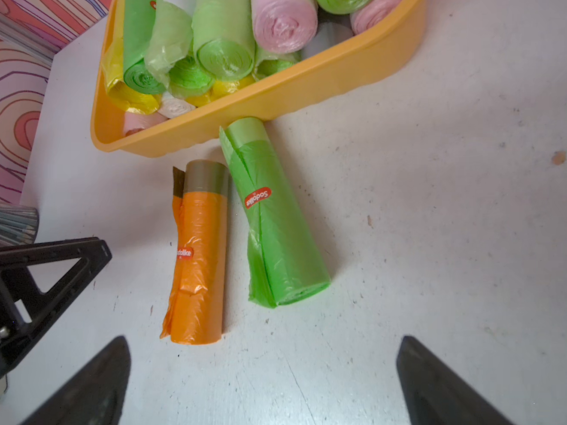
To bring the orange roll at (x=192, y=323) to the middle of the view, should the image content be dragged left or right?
right
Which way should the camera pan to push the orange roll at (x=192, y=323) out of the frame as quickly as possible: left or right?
right
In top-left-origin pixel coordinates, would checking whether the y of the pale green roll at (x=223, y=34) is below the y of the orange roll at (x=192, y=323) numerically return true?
yes
